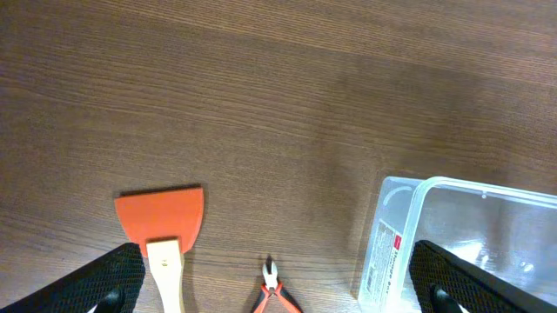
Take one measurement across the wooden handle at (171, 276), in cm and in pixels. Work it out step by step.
Physical size: about 2.9 cm
Endpoints: (155, 279), (182, 275)
Size in pixels = sqrt((182 - 155)^2 + (279 - 275)^2) = 27 px
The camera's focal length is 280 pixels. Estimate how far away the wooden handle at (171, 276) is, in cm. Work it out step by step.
Depth = focal length * physical size / size in pixels = 280 * 2.9 / 27 = 30.1 cm
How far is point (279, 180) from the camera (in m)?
0.327
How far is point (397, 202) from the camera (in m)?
0.299
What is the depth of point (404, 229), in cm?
24.2
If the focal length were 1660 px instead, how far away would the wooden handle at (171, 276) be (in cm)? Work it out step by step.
Depth = focal length * physical size / size in pixels = 1660 * 2.9 / 27 = 178.3 cm
